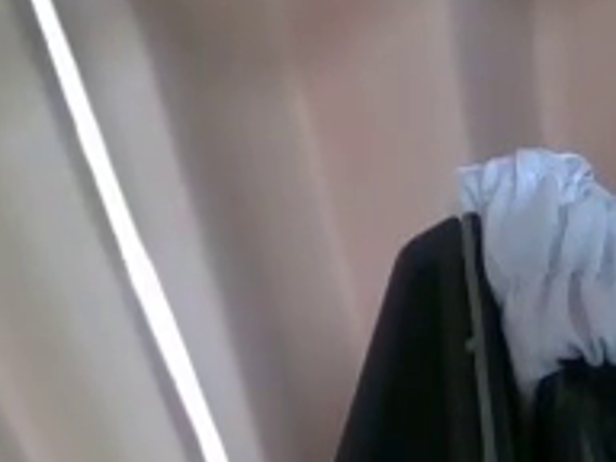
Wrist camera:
Query: Compare the spot at column 453, row 447 with the spot at column 206, row 40: which one is closer to the camera?
Result: Pretty sure it's the spot at column 453, row 447.
Query: Compare the spot at column 453, row 418 with the spot at column 30, row 335: which one is closer to the camera?
Result: Pretty sure it's the spot at column 453, row 418.
Query: Please tell me the depth of the spot at column 203, row 171 as seen from the camera.
Result: I'd estimate 21.8 in.
Query: Roughly how far is the spot at column 575, row 72 from the spot at column 453, row 418 in the actual scene?
Result: Roughly 21.7 in in a straight line.
Query: Quick one: depth of the spot at column 17, row 178?
Result: Roughly 21.7 in.
